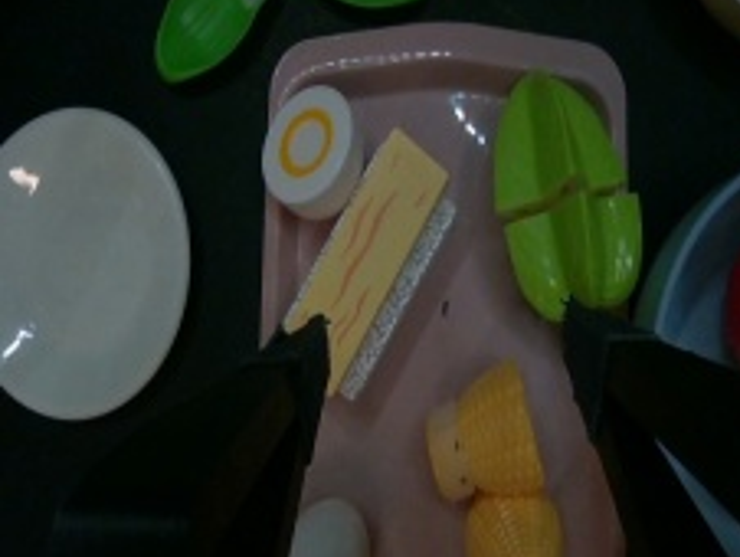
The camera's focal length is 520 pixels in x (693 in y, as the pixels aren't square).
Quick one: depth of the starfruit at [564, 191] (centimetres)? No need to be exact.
around 19 centimetres
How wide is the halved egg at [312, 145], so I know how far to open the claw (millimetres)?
around 41 millimetres
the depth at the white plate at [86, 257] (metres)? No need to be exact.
around 0.24 metres
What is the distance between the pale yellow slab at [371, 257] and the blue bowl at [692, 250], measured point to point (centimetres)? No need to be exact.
around 12 centimetres
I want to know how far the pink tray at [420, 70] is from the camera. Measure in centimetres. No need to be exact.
around 23 centimetres
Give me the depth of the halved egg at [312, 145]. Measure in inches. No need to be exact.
around 8 inches
